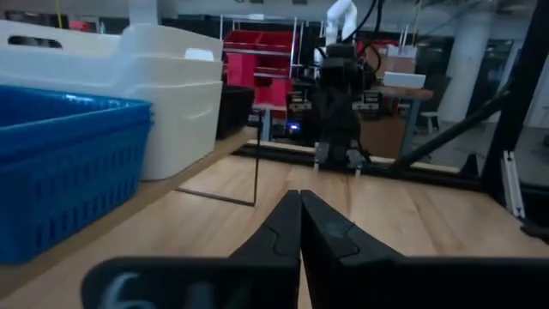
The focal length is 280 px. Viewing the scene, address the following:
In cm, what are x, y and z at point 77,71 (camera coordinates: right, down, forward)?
(-15.1, -6.5, 20.8)

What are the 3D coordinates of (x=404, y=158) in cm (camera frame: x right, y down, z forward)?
(32.2, 0.2, 69.6)

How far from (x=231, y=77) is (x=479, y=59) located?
3709mm

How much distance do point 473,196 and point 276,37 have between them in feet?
11.764

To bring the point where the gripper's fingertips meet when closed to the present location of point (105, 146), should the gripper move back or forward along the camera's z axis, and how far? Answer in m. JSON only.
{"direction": "forward", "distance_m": 0.061}

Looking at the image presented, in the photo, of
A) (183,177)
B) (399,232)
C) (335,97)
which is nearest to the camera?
(183,177)

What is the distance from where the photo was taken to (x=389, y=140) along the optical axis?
238.1cm

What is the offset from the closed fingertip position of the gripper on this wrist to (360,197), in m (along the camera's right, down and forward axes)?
(0.168, 0.066, 0.477)

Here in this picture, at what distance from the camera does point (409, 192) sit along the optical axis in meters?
0.634

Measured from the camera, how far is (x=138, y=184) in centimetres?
21.7

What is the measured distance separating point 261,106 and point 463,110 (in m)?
3.477

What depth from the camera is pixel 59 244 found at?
15.5cm

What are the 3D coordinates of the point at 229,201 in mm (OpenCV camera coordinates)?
(-89, 82, 525)

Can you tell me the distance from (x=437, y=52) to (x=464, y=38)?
0.384 metres

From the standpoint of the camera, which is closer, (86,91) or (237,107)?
(86,91)

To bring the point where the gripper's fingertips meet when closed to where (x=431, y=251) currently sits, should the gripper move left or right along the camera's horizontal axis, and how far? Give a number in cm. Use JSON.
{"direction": "right", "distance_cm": 22.9}

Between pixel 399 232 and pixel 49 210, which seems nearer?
pixel 49 210

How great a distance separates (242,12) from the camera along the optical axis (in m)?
4.151

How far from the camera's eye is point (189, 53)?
0.788 ft

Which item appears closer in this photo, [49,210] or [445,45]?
[49,210]

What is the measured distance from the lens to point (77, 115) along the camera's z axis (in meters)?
0.145

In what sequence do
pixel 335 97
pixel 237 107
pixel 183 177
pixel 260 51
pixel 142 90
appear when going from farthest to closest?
pixel 260 51 → pixel 335 97 → pixel 237 107 → pixel 183 177 → pixel 142 90

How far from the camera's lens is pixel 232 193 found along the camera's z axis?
0.557m

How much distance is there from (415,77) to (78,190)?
237.9cm

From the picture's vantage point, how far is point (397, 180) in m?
0.697

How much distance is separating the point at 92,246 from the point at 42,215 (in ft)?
0.891

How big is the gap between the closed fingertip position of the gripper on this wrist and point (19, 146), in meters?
0.125
